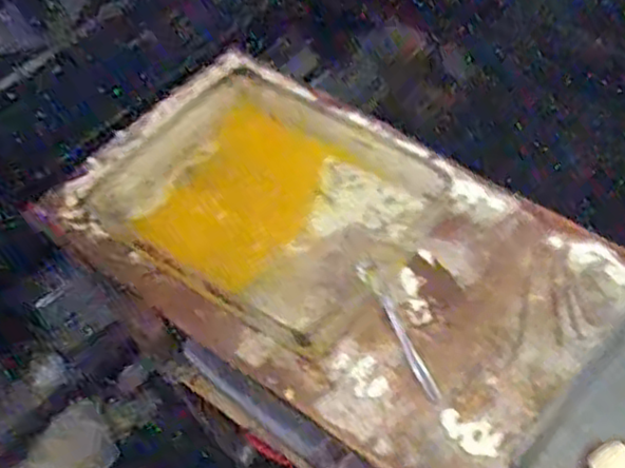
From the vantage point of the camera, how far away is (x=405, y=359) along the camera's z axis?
82.6 centimetres

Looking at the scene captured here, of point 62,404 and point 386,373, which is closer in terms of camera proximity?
point 386,373

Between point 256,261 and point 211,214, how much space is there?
0.345 feet

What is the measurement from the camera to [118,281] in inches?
36.78

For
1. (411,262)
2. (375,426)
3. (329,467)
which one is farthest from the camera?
(329,467)

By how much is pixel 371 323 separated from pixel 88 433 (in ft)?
1.514

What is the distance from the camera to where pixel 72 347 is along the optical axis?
0.968 m

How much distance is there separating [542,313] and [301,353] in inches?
11.10

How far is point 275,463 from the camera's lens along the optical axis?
1.055m

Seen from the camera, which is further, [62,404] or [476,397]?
[62,404]

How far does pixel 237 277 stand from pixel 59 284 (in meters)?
0.257

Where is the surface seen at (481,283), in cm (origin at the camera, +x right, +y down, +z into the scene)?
(20.7, 6.1, 88.9)

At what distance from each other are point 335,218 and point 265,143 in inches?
6.71

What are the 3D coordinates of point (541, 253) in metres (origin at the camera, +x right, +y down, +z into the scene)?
(0.280, 0.024, 0.886)

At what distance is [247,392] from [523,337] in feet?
1.245

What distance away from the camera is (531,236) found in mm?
906

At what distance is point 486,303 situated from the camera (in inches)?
34.09

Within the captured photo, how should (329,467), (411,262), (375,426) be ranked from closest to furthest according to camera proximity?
(375,426) < (411,262) < (329,467)

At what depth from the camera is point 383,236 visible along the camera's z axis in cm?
92.8

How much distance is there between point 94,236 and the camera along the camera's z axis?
103.6 centimetres

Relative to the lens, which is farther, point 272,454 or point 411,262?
point 272,454

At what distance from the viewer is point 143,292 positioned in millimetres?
946

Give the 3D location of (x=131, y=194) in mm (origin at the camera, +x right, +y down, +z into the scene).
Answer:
(-234, -45, 1064)
